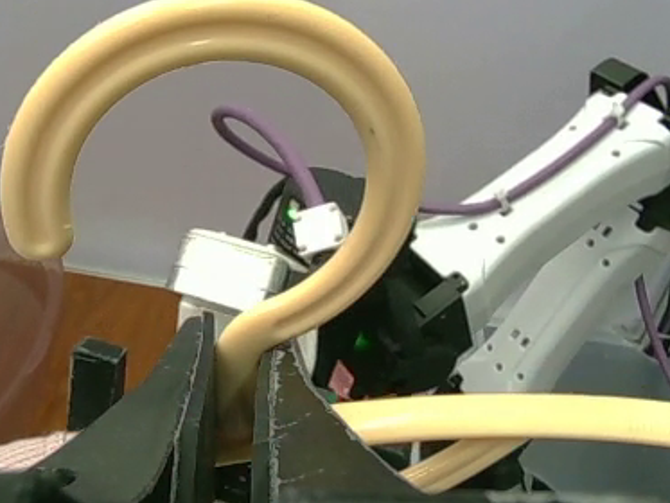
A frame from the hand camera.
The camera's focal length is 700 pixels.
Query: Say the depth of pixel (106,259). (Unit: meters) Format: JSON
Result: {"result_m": 0.936}
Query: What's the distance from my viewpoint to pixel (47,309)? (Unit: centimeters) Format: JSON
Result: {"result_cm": 66.3}
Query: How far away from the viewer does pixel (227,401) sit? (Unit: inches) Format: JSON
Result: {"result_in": 5.0}
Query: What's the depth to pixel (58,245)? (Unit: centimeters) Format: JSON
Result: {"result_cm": 10.5}
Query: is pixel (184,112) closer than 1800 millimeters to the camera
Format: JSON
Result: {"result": true}
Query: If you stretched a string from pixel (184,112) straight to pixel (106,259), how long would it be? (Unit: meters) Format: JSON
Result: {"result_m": 0.264}
